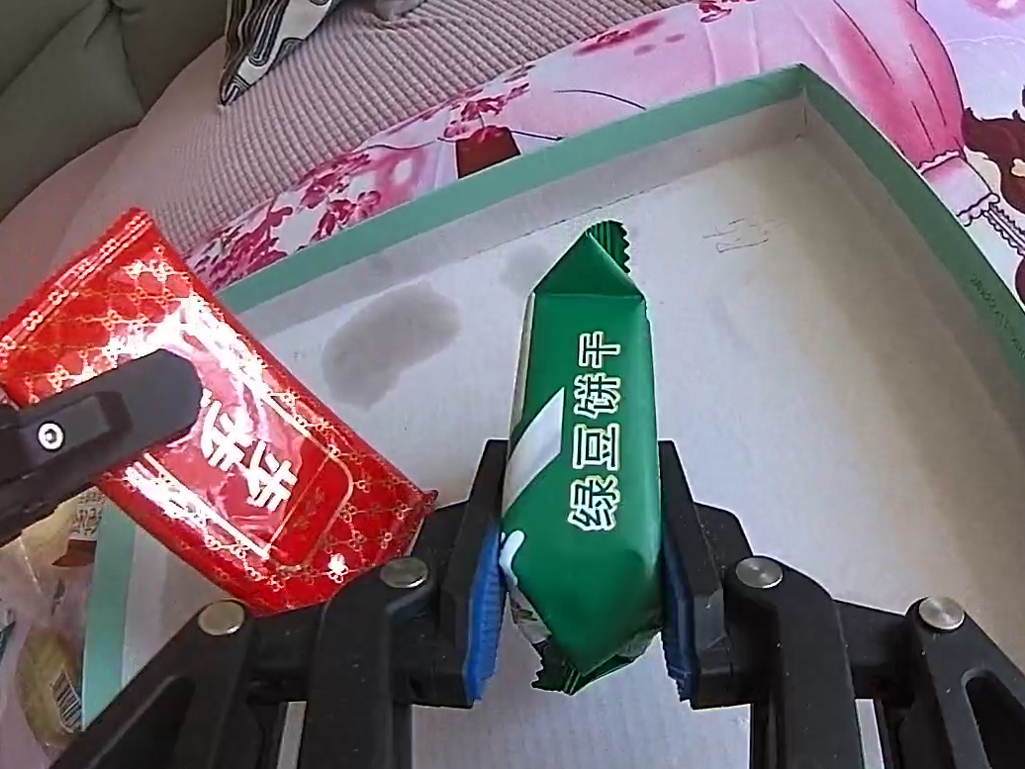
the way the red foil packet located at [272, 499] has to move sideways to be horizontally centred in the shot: right.
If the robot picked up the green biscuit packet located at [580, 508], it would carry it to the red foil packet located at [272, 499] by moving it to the left in the frame.
